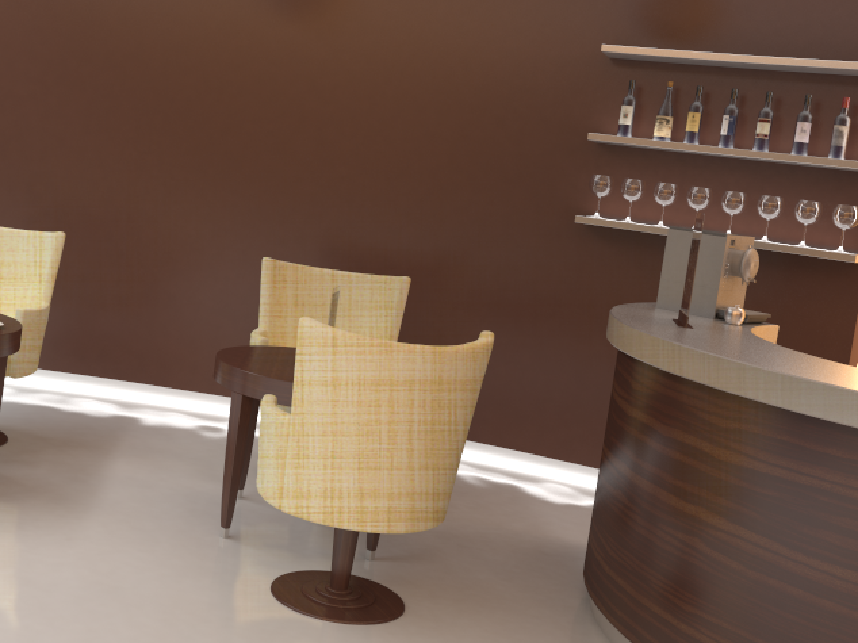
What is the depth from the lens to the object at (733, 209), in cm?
586.9
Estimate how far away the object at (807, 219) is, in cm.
568.7
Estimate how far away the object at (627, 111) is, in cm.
609.8
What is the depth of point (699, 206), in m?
5.888
